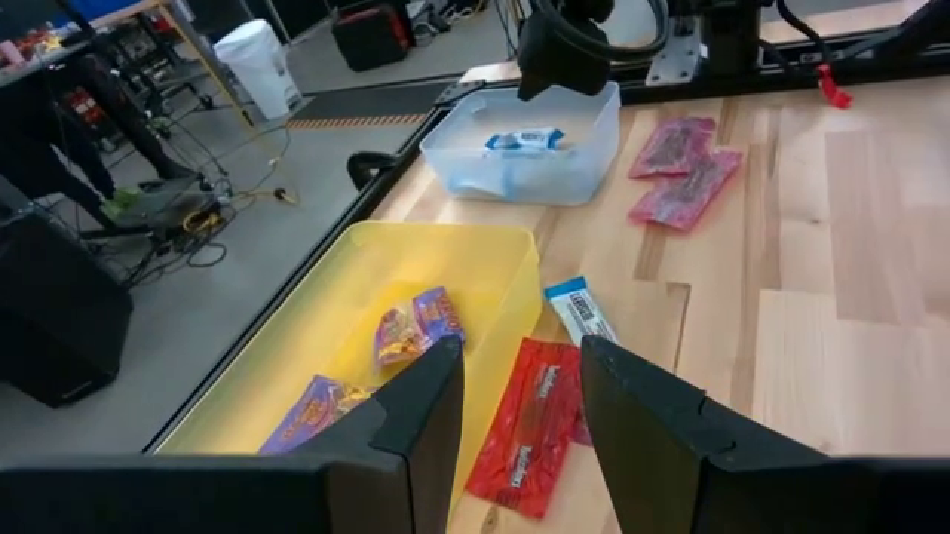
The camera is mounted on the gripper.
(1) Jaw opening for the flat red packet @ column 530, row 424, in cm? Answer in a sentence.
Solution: Width-wise, the flat red packet @ column 530, row 424 comes in at 5.1 cm.
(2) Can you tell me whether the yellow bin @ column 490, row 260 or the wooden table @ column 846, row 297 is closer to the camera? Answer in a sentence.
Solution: The nearer to the camera, of the yellow bin @ column 490, row 260 and the wooden table @ column 846, row 297, is the wooden table.
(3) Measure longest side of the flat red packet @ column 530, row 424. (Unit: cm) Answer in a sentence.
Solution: A ruler laid along the flat red packet @ column 530, row 424 would read about 11.1 cm.
